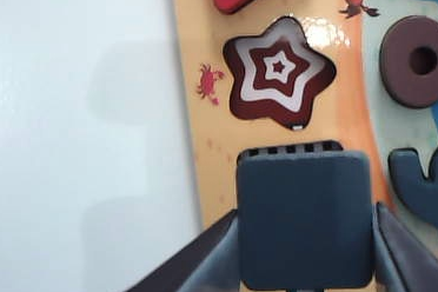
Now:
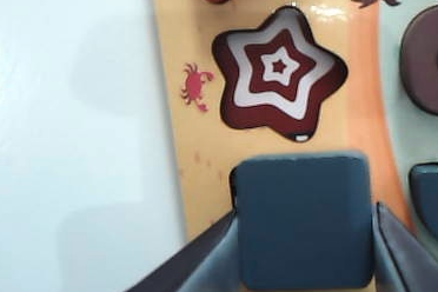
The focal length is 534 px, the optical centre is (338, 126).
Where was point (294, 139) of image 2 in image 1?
[291, 128]
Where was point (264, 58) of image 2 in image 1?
[266, 60]
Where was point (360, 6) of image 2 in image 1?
[347, 16]
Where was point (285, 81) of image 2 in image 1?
[284, 80]
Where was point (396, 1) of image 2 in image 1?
[376, 13]
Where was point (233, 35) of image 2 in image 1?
[240, 41]
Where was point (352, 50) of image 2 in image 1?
[340, 53]
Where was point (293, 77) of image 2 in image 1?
[290, 76]
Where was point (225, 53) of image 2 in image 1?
[233, 56]
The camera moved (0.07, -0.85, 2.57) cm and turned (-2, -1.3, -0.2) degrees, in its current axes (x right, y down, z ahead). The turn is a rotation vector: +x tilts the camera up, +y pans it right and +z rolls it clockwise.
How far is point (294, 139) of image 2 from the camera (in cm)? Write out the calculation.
Match in image 1: (291, 128)
Lens distortion: small
Corrected for the turn = (291, 128) rotated by (2, 1.3, 0.2) degrees = (303, 109)
Parallax in y = 109 - 139 = -30 px
Pixels from centre = 109 - 126 = -17 px
Depth = (focal length · move down - pixels from centre · move ahead) / parallax = (534 · (-0.85) - (-17) · 2.57) / (-30) = (-453.9 - (-43.69)) / (-30) = -410.21 / (-30) = 13.7 cm
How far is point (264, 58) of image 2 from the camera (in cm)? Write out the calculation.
Match in image 1: (266, 60)
Lens distortion: small
Corrected for the turn = (266, 60) rotated by (2, 1.3, 0.2) degrees = (278, 41)
Parallax in y = 41 - 58 = -17 px
Pixels from centre = 41 - 126 = -85 px
Depth = (focal length · move down - pixels from centre · move ahead) / parallax = (534 · (-0.85) - (-85) · 2.57) / (-17) = (-453.9 - (-218.45)) / (-17) = -235.45 / (-17) = 13.8 cm
